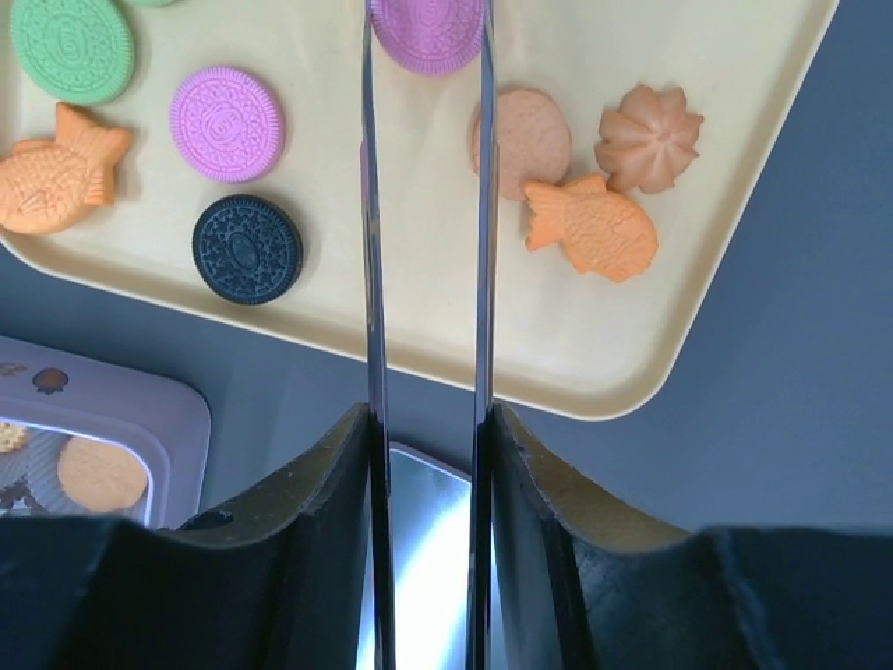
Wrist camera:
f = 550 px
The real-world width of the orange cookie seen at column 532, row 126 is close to 1.2 inches.
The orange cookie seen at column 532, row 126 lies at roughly 8.7 inches from the camera.
